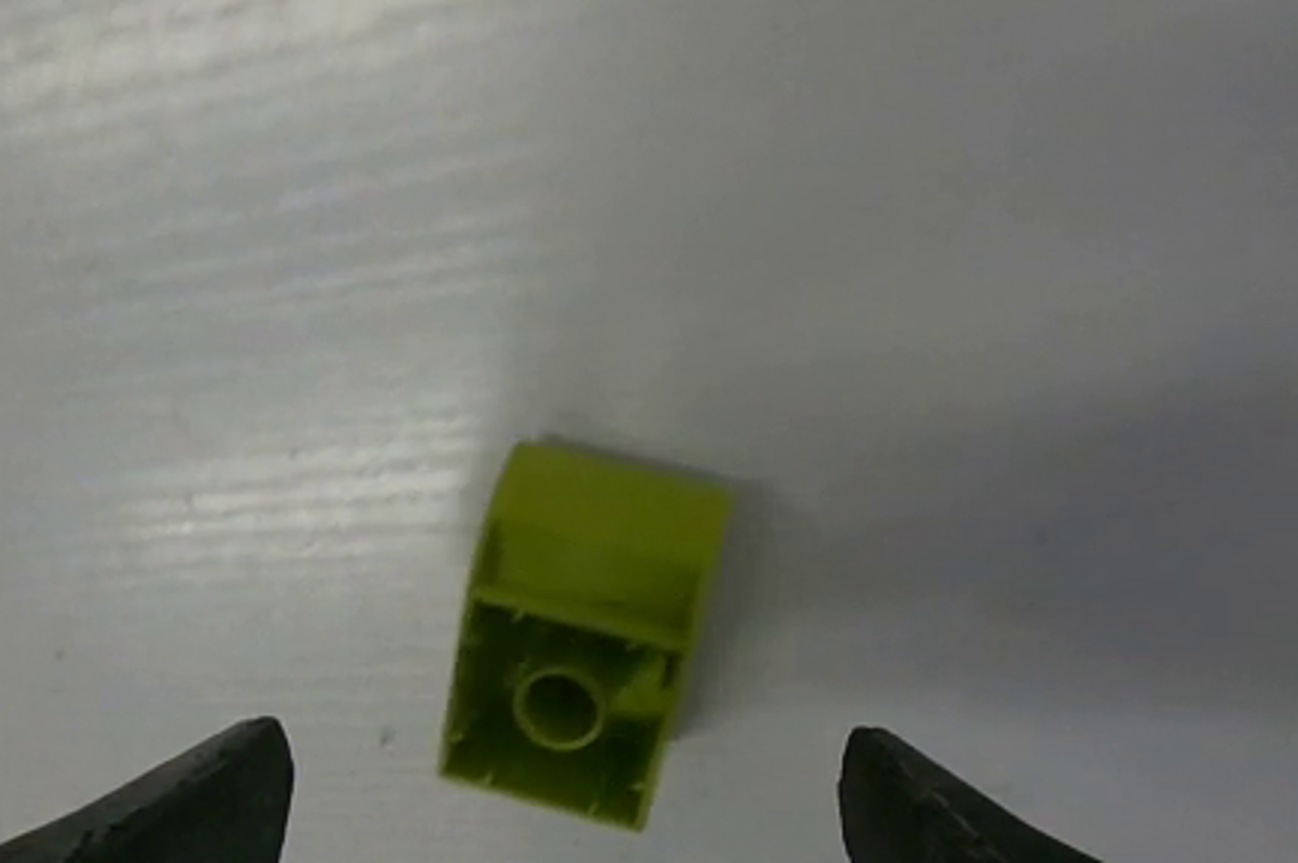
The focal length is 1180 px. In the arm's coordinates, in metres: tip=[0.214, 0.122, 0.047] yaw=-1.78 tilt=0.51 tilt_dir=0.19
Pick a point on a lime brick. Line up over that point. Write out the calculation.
Lime brick: at (586, 636)
Spot straight below the gripper: (592, 692)
Gap right in the image ≈ -0.001 m
Gap up in the image ≈ 0.007 m
Image right, in the arm's axes = (cos(yaw), sin(yaw)) = (cos(-1.78), sin(-1.78)) = (-0.208, -0.978)
Image up, in the arm's axes = (-sin(yaw), cos(yaw)) = (0.978, -0.208)
Move = gap right × image right + gap up × image up = -0.001 × (-0.208, -0.978) + 0.007 × (0.978, -0.208) = (0.007, 0.000) m
Goal = tip + move = (0.214, 0.122) + (0.007, 0.000) = (0.221, 0.122) m
Distance to move = √(0.007² + 0.000²) = 0.007 m
Lined up to begin with (within 0.02 m)? 0.007 < 0.02, so yes
